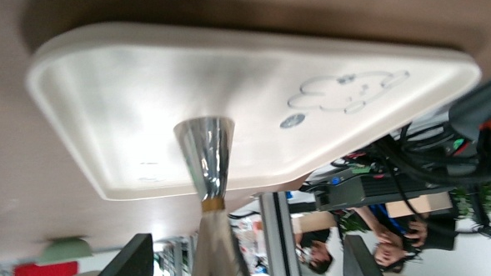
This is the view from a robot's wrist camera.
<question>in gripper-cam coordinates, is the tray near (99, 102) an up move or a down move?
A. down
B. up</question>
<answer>B</answer>
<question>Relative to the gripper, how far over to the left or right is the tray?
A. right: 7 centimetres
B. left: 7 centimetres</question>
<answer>B</answer>
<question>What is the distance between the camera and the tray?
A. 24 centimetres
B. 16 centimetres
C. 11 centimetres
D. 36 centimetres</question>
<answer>B</answer>
